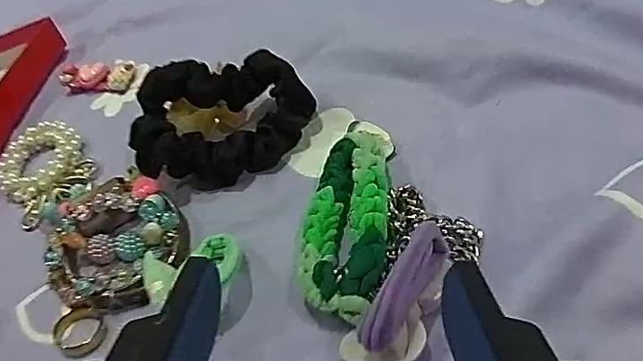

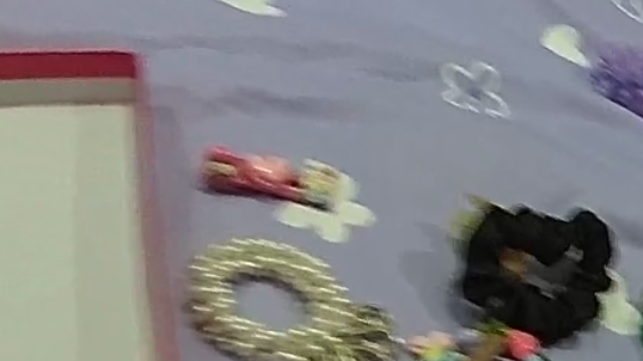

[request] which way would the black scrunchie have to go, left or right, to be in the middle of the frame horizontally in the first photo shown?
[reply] right
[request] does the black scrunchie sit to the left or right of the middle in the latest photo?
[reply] right
